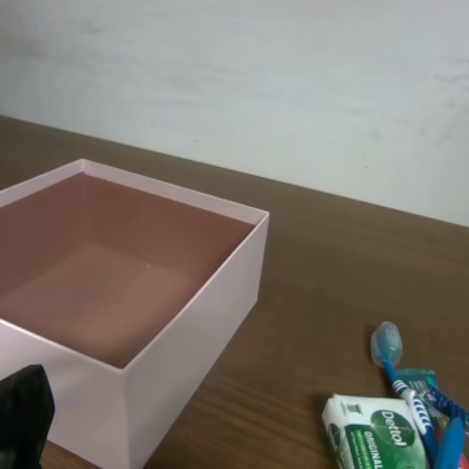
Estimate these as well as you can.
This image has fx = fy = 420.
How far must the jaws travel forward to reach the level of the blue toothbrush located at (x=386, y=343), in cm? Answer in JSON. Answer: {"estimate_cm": 19.4}
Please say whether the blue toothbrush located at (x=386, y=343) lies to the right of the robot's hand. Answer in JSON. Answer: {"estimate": true}
